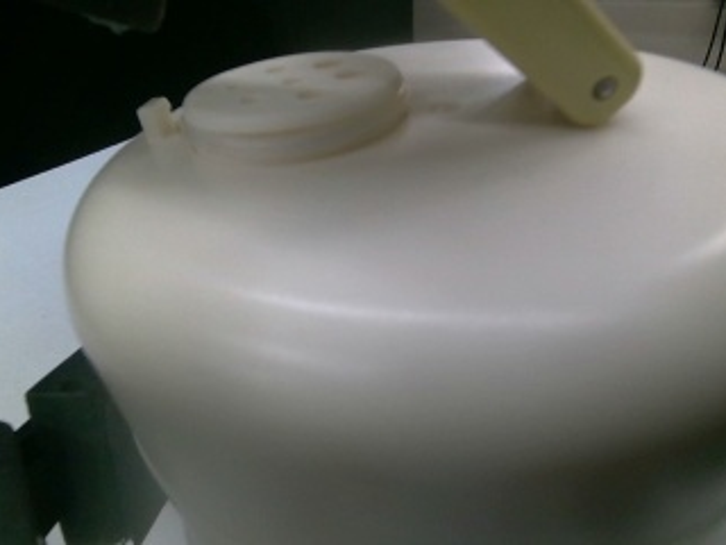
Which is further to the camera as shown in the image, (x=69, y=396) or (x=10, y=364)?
(x=10, y=364)

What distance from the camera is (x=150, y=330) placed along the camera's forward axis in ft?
0.204

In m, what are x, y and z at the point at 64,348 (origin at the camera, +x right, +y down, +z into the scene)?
(-0.123, 0.031, 0.209)

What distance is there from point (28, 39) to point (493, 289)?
0.793 metres

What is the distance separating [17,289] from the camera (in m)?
0.249

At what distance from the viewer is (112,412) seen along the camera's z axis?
0.078 m

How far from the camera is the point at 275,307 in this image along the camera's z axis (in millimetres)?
58

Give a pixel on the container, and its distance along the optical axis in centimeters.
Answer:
[452, 298], 5.4 centimeters

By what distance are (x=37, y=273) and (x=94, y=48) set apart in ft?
1.895

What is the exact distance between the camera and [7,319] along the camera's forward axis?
0.230 meters

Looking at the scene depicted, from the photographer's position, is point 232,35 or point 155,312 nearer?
point 155,312

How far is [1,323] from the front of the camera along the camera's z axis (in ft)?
0.747

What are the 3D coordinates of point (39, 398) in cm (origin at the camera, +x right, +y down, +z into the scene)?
(-5.0, 2.0, 7.9)

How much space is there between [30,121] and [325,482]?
0.794 m

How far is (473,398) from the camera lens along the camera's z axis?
0.050 meters

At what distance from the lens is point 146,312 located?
0.207ft

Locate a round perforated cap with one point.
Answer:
(296, 96)

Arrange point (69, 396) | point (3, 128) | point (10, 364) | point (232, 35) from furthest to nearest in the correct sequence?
1. point (232, 35)
2. point (3, 128)
3. point (10, 364)
4. point (69, 396)

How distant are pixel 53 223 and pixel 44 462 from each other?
10.56 inches
